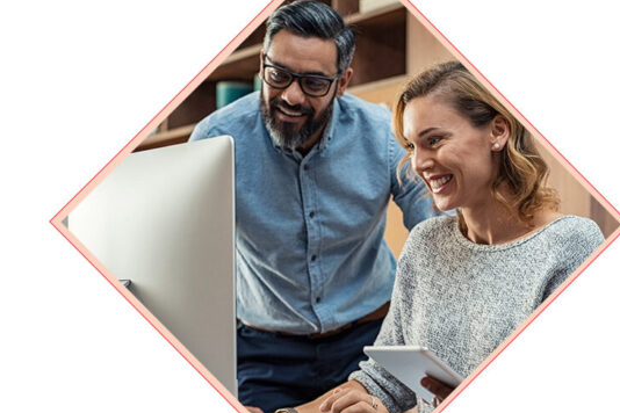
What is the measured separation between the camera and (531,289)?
114cm

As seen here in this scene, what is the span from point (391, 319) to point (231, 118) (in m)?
0.45

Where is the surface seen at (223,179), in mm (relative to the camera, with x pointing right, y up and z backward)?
(-98, 31, -972)

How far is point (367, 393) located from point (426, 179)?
0.32 meters

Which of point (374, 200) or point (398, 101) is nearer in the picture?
point (398, 101)

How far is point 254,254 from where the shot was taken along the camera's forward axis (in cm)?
146

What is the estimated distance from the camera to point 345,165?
1.46 m

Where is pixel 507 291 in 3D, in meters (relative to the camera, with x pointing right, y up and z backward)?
(0.27, -0.12, -1.16)

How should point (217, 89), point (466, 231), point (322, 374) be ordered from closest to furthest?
point (466, 231)
point (322, 374)
point (217, 89)

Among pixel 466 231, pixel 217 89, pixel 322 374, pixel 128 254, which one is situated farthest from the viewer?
pixel 217 89

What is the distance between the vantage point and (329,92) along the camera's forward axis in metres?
1.34

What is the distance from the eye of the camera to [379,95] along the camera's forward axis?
1.80 m

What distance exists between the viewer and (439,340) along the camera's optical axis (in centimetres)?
121

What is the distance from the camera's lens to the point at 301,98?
1.37 m

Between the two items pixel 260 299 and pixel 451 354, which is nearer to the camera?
pixel 451 354

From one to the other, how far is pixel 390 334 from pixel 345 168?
12.5 inches

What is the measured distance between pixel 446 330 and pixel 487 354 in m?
0.08

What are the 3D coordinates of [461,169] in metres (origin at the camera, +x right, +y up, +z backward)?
(0.21, 0.05, -1.19)

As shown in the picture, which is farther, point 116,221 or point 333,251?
point 333,251

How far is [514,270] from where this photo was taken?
117 centimetres

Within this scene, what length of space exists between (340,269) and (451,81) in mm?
443

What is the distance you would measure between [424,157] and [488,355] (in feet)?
0.95

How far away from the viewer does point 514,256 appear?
1.17 meters
